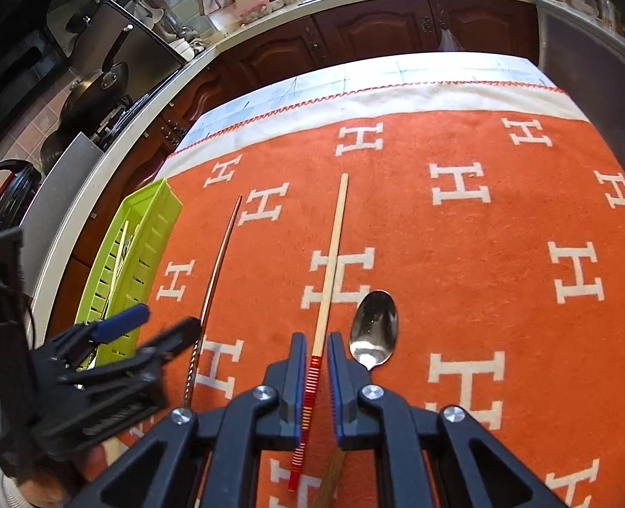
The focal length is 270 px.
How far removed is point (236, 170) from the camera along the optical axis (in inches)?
11.77

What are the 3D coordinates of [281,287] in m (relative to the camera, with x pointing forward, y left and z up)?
(0.193, 0.023, -0.024)

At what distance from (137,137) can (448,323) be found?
655 mm

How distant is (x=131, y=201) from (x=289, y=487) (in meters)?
0.399

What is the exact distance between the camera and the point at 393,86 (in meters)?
0.276

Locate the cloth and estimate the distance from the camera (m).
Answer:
(489, 250), 0.146 m

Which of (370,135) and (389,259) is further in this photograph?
(370,135)

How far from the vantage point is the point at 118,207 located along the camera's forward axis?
452 mm

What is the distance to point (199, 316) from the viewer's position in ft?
0.692

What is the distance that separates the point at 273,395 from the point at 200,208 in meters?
0.266

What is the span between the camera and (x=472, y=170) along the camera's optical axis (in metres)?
0.179

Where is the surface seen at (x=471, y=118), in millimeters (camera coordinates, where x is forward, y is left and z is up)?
(207, -158, 139)

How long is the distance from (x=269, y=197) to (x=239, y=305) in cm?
10.7

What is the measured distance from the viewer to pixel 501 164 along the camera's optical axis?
17.1cm

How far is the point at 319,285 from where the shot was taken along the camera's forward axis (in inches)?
7.17

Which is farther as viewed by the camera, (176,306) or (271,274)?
(176,306)

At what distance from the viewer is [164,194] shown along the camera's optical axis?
282 mm

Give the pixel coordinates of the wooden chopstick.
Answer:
(331,267)

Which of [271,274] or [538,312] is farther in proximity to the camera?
[271,274]
